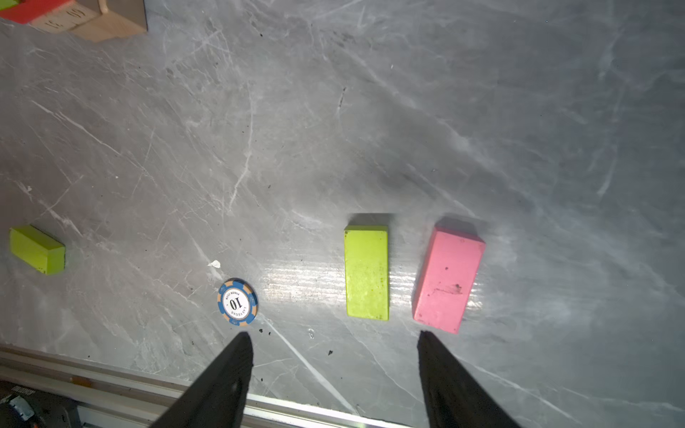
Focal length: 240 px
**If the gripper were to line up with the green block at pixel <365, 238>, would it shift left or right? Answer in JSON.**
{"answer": "right"}

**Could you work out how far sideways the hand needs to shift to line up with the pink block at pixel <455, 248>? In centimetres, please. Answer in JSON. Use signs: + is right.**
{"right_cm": 7.6}

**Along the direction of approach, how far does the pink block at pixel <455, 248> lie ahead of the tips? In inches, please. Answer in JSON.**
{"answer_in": 2.3}

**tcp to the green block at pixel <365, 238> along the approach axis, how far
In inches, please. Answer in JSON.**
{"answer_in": 2.9}

